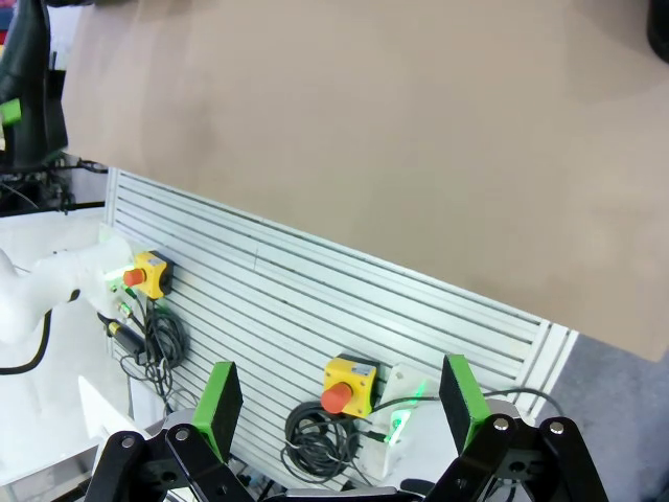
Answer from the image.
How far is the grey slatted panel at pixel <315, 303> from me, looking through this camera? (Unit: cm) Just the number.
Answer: 62.9
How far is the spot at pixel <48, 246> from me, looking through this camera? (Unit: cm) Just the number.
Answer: 87.7
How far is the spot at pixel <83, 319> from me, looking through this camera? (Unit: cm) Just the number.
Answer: 172.9
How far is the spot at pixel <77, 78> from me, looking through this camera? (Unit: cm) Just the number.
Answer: 66.1
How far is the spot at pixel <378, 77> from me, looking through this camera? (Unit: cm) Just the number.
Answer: 38.1
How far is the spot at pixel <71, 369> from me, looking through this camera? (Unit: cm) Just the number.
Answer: 170.7
